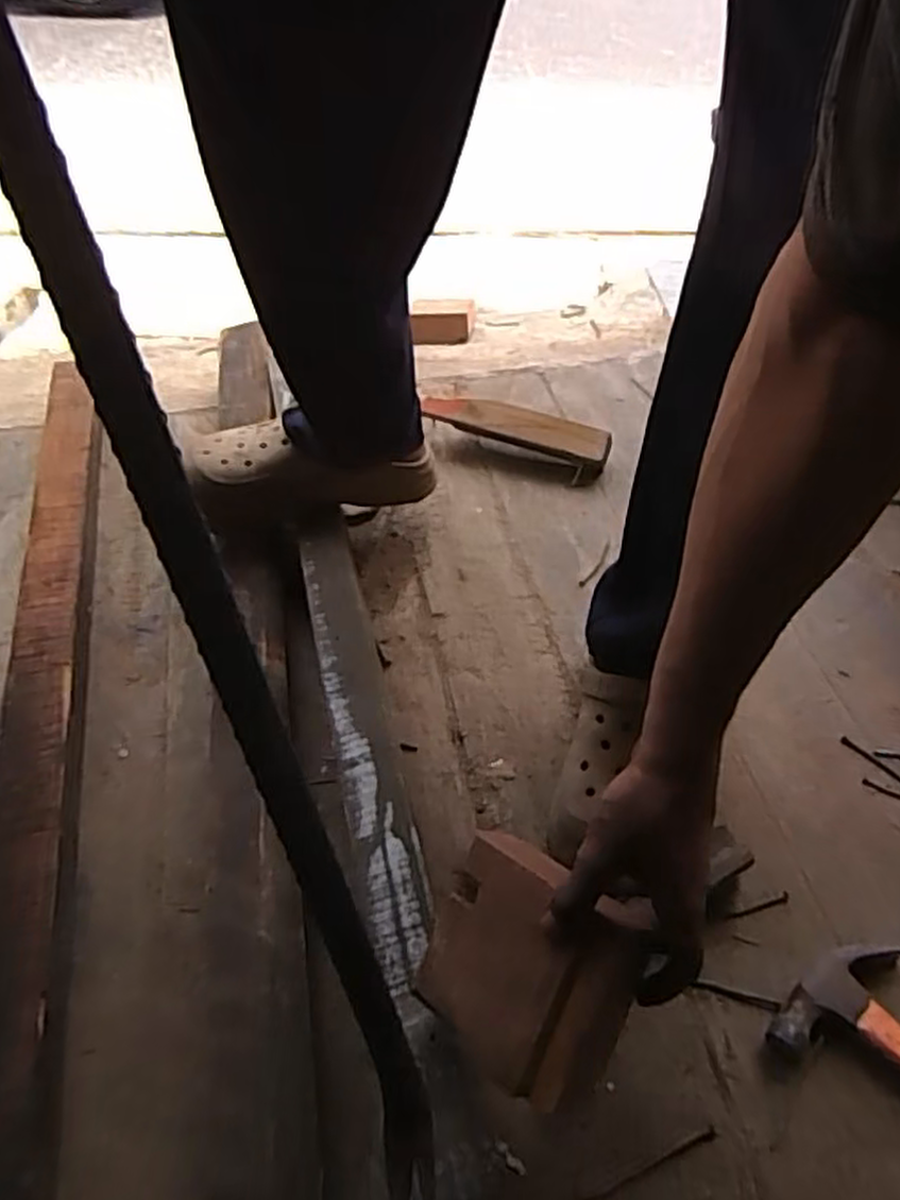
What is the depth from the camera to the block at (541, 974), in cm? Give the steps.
Opposite edges: (610, 899), (507, 1094)
Physical span across the line of sight ≈ 12.5 cm
Span in the image = sqrt((610 - 507)^2 + (1094 - 899)^2) = 221 px
Focal length ≈ 800 px
Distance = focal length * physical span / span in the image = 800 * 12.5 / 221 = 45.2 cm
